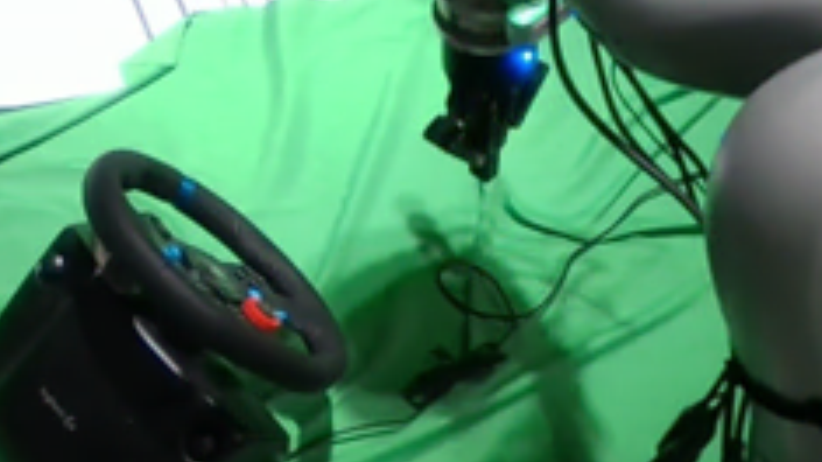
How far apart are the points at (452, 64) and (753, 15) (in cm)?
38.0
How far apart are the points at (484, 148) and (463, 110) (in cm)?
6.2
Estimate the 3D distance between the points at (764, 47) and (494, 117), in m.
0.394
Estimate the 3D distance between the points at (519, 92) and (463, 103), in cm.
5.2
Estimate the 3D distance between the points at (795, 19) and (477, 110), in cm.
40.5
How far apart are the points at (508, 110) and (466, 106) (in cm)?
5.8
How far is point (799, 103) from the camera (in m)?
0.776
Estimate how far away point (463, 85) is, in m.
1.231
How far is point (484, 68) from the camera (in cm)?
120.5
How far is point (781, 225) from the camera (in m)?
0.766
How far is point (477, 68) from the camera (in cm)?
120.8
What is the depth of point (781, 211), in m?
0.765
